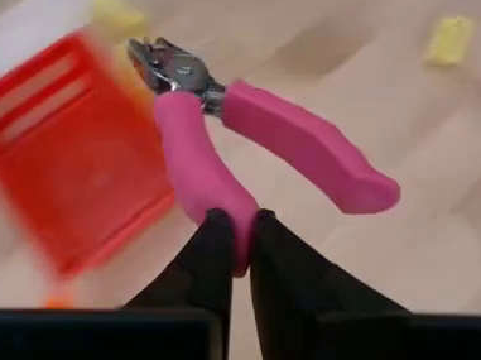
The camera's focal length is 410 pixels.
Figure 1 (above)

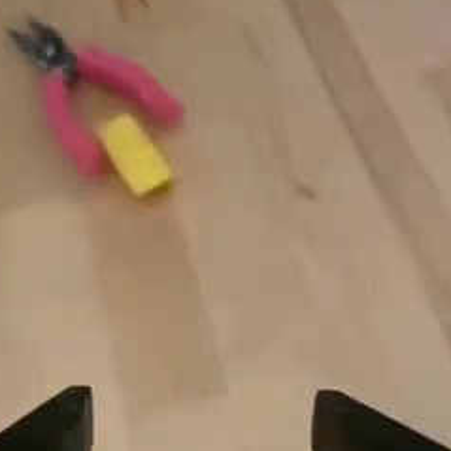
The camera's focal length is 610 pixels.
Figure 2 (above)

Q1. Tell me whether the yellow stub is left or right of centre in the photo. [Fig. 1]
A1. Right.

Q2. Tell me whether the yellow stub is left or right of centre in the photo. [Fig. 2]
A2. Left.

